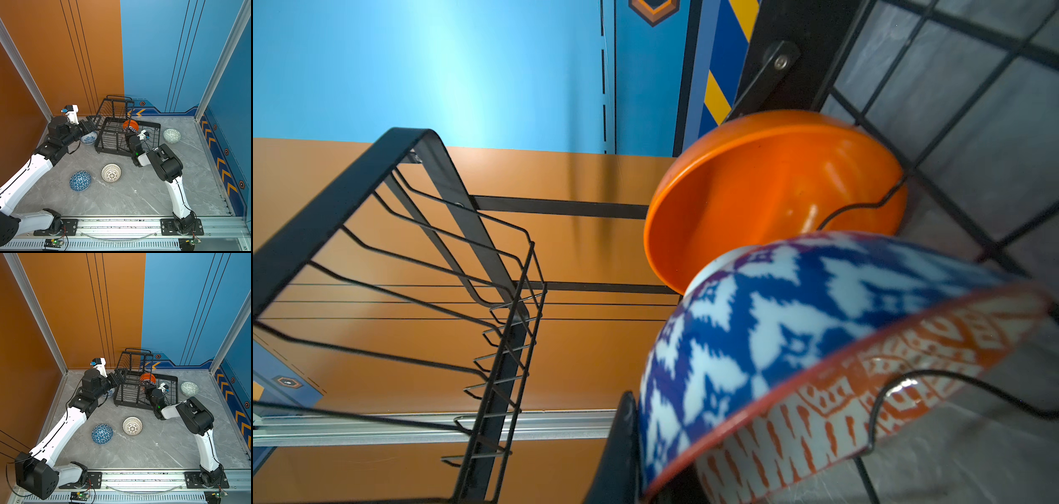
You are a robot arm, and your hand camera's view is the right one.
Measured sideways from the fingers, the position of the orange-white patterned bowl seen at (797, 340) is 2.7 centimetres right.
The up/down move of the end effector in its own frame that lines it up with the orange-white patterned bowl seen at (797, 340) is 5.2 centimetres up.
